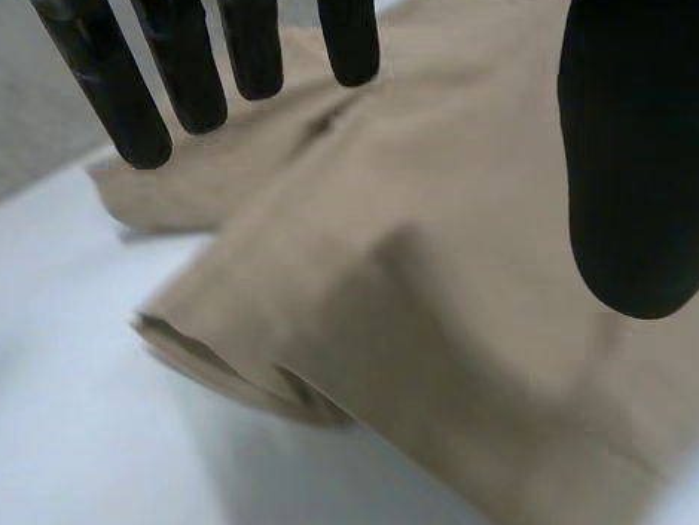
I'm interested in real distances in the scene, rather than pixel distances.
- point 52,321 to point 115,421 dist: 0.13 metres
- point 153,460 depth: 0.24 metres
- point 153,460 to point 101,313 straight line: 0.14 metres
